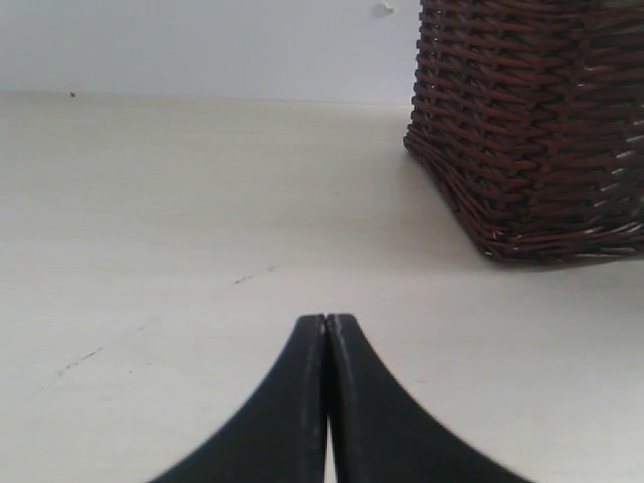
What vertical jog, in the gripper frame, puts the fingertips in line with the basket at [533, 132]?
0.5 cm up

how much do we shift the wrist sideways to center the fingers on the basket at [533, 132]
15.0 cm to the right

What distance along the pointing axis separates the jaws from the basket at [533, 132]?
approximately 25.3 cm

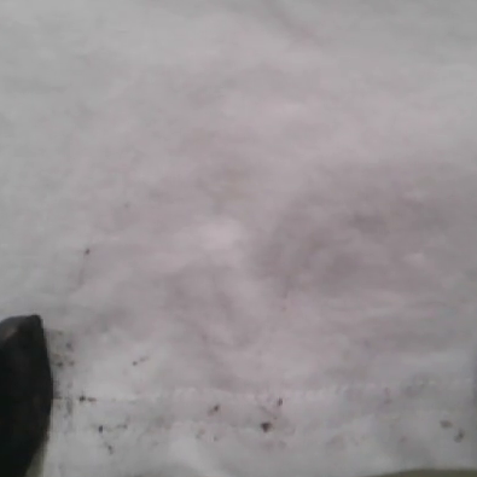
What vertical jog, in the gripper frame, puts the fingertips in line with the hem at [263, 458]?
2.0 cm down

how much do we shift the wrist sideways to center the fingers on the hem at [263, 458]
0.1 cm to the left

